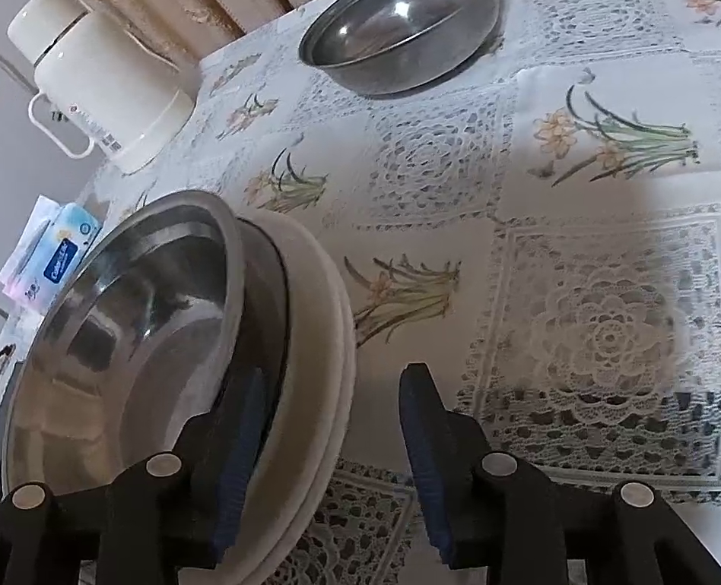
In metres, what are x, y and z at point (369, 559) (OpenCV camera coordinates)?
(0.004, 0.092, 0.143)

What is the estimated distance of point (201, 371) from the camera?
0.206 metres

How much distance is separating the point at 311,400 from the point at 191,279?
0.337ft

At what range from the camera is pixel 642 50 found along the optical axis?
19.4 cm

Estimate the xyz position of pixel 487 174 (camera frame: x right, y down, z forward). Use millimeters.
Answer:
(59, -54, 208)

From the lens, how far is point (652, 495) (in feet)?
0.222

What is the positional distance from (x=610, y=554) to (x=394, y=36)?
1.093 ft

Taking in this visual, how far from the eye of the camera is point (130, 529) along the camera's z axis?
6.1 centimetres

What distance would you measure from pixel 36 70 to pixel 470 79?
18.47 inches

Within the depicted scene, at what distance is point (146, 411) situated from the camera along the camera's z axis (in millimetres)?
208

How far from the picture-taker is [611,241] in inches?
6.21

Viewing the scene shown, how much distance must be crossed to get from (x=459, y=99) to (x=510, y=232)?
0.108 m

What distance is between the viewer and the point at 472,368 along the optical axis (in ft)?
0.530

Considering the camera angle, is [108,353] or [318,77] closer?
[108,353]

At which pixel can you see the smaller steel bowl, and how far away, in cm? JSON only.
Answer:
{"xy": [401, 20], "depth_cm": 29.9}

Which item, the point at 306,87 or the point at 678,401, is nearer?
the point at 678,401

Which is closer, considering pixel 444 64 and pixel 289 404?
pixel 289 404

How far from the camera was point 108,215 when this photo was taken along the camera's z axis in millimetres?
464
